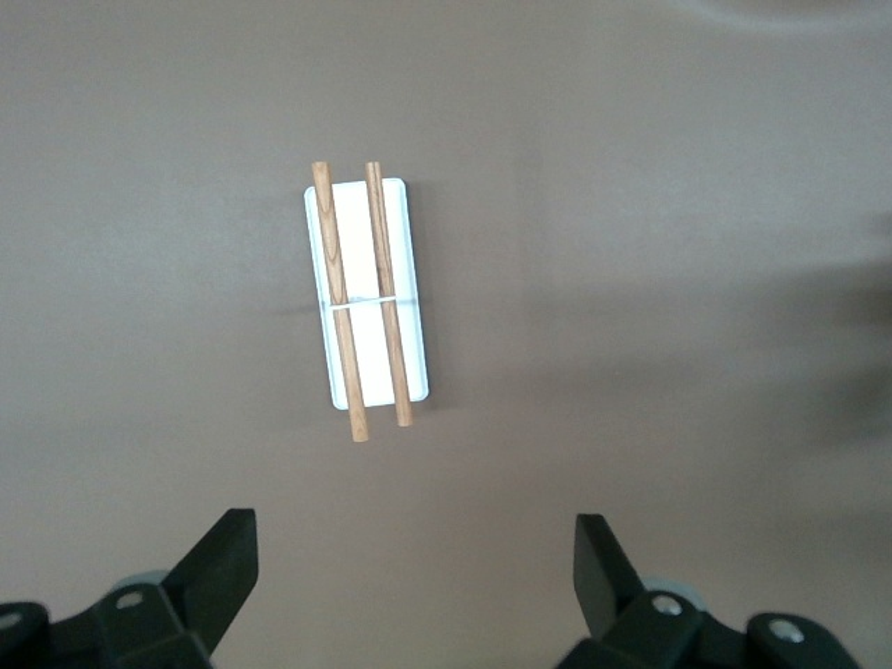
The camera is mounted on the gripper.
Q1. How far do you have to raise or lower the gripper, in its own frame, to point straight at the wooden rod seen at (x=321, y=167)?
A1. up: 17.9 centimetres

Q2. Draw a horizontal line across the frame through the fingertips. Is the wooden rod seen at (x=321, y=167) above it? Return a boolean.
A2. true

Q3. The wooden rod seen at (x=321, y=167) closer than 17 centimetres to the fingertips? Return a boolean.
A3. false

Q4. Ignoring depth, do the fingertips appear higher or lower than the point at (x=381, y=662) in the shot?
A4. higher

